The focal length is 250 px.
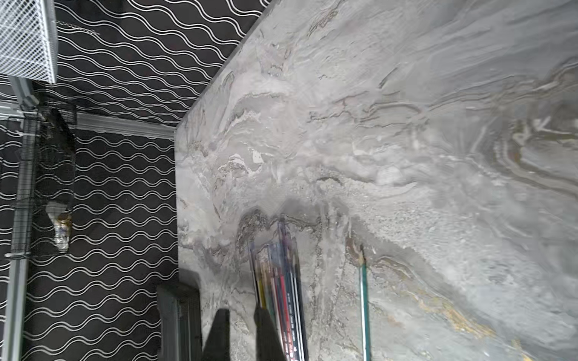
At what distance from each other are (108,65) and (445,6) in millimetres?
632

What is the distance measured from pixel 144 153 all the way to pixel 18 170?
326 millimetres

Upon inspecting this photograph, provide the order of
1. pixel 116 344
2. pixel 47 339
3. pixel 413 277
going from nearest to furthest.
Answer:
1. pixel 413 277
2. pixel 47 339
3. pixel 116 344

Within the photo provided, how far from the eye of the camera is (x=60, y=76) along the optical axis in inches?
20.73

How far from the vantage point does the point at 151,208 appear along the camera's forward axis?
77.6 centimetres

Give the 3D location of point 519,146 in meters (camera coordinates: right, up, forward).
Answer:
(0.160, 0.023, 0.208)

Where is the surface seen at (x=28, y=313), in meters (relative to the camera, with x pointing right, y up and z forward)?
(-0.640, -0.307, 0.526)

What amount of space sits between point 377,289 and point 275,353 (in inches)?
9.32

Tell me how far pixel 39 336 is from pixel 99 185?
0.38 metres

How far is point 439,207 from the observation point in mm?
243

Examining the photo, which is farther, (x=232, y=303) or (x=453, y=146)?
(x=232, y=303)

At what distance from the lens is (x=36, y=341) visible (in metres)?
0.53

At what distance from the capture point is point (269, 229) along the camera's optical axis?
0.41 metres

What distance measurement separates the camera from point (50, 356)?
54.1 centimetres

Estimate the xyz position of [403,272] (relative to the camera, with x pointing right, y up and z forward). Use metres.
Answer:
(0.106, -0.082, 0.262)

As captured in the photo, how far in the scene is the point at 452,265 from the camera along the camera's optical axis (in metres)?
0.23

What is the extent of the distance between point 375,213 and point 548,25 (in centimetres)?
17.6

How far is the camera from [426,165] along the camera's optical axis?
0.25 m

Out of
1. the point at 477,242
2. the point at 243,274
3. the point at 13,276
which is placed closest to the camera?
the point at 477,242

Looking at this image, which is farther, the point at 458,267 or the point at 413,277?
the point at 413,277

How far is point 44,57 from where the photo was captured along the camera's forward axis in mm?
329

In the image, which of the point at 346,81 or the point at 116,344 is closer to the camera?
the point at 346,81
